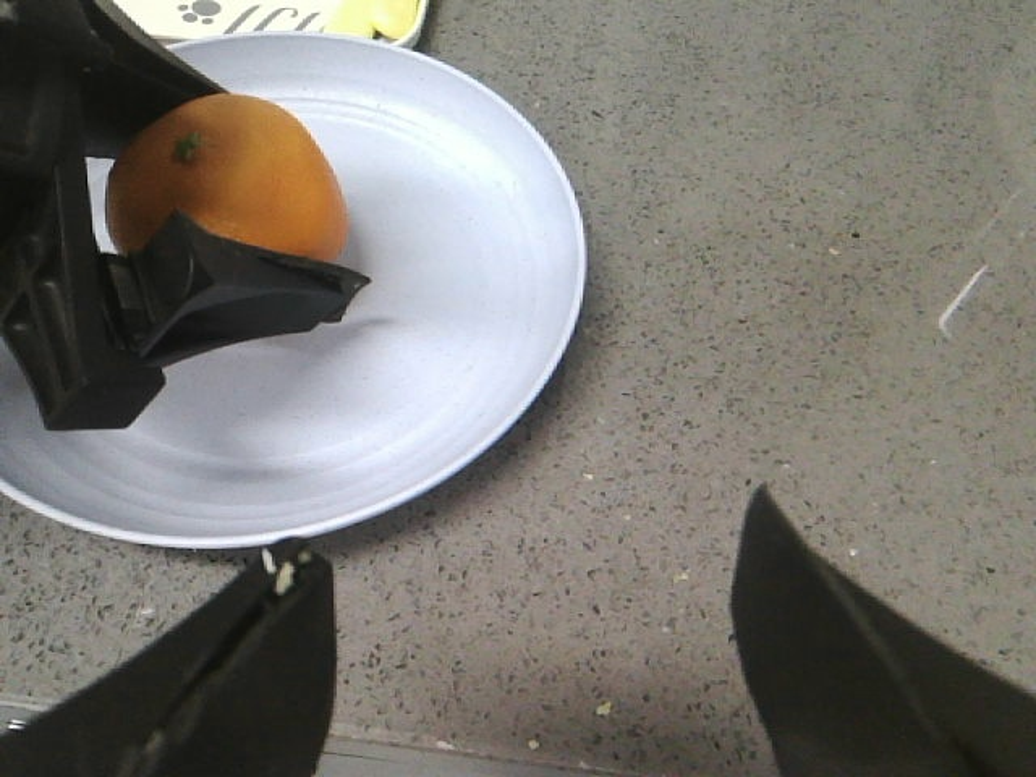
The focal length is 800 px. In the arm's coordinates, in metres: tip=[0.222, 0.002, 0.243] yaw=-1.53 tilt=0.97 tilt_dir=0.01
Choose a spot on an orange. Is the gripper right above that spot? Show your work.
Orange: pixel (243, 162)
Spot straight below the gripper: (512, 753)
Offset right in the picture ~ -0.083 m
Offset up in the picture ~ 0.153 m
Picture right, in the arm's axes = (cos(yaw), sin(yaw)) = (cos(-1.53), sin(-1.53)) = (0.041, -0.999)
Picture up, in the arm's axes = (-sin(yaw), cos(yaw)) = (0.999, 0.041)
Move = offset right * picture right + offset up * picture up = -0.083 * (0.041, -0.999) + 0.153 * (0.999, 0.041) = (0.149, 0.089) m
Goal = tip + move = (0.222, 0.002) + (0.149, 0.089) = (0.371, 0.091) m
Length of the move = sqrt(0.149**2 + 0.089**2) = 0.174 m
Lined up (within 0.02 m)? 0.174 >= 0.02, so no
